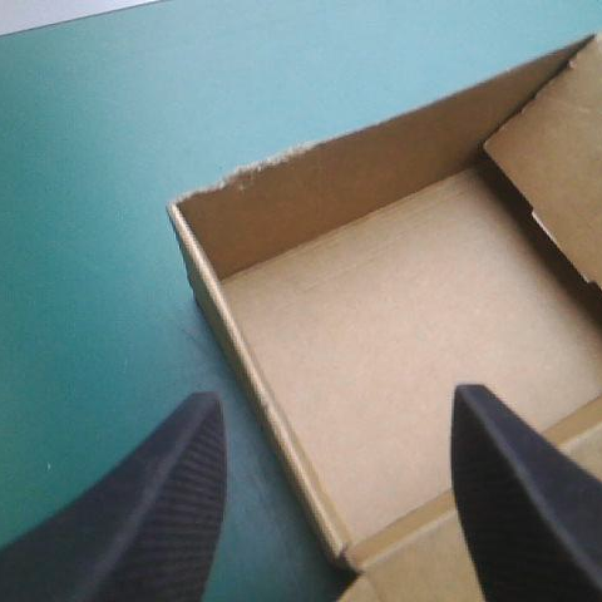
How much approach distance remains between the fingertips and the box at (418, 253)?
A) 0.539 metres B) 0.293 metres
B) 0.293 metres

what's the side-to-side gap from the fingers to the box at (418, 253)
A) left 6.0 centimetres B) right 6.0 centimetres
B) right 6.0 centimetres

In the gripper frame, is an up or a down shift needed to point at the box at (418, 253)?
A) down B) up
A) down

